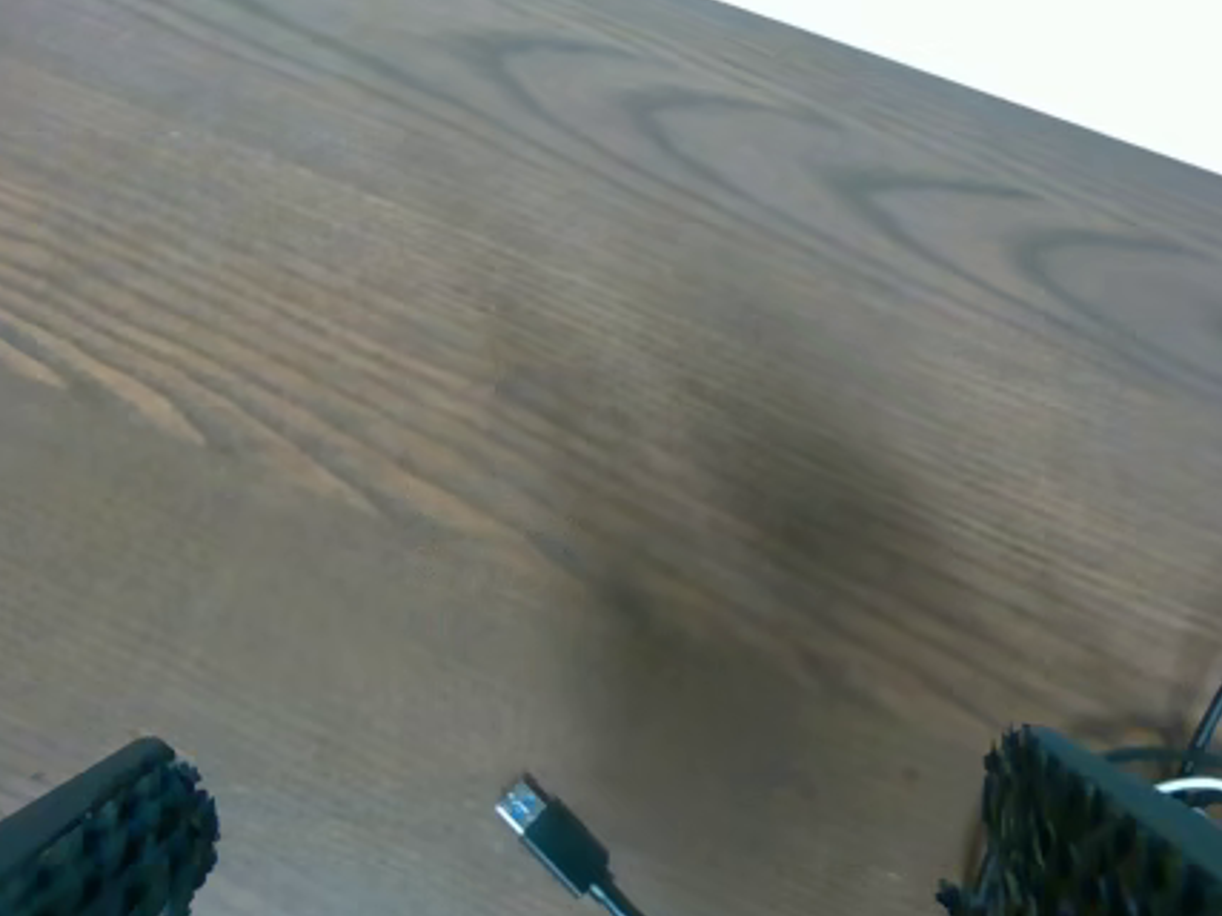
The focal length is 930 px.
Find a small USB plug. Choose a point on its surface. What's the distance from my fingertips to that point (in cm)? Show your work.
Where the fingertips would meet: pixel (584, 794), depth ≈ 9.5 cm
Small USB plug: pixel (533, 811), depth ≈ 30.7 cm
Ahead = object depth − fingertip depth = 30.7 − 9.5 = 21.2 cm
Right of the fingertips ≈ -1.9 cm
Down from the fingertips ≈ 8.1 cm
Straight-line distance = √(ahead² + right² + down²) = √(21.2² + (-1.9)² + 8.1²) = 22.8 cm
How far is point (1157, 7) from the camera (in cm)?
43.5
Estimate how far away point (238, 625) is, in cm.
32.4
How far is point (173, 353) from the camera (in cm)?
37.0
